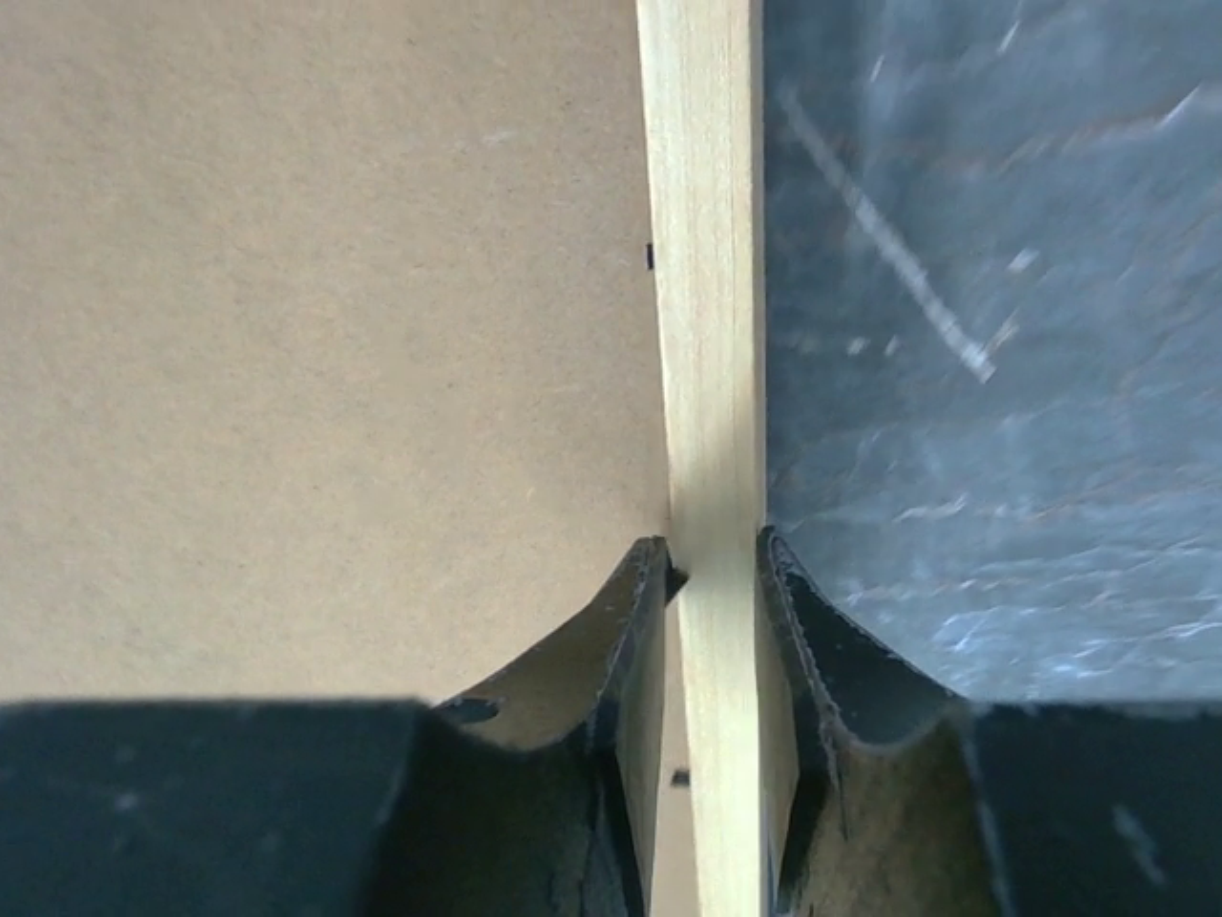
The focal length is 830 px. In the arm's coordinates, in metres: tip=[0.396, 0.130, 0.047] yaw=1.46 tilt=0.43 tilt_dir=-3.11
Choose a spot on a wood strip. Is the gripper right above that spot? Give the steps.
Wood strip: at (711, 497)
Where the gripper would land: (715, 535)
Error right in the picture: about 0.000 m
Error up in the picture: about 0.008 m
Picture right, in the arm's axes = (cos(yaw), sin(yaw)) = (cos(1.46), sin(1.46)) = (0.111, 0.994)
Picture up, in the arm's axes = (-sin(yaw), cos(yaw)) = (-0.994, 0.111)
Move = error right * picture right + error up * picture up = 0.000 * (0.111, 0.994) + 0.008 * (-0.994, 0.111) = (-0.008, 0.001) m
New position = tip + move = (0.396, 0.130) + (-0.008, 0.001) = (0.388, 0.131) m
Distance to move = sqrt((-0.008)^2 + 0.001^2) = 0.008 m
Lined up (within 0.02 m)? 0.008 < 0.02, so yes
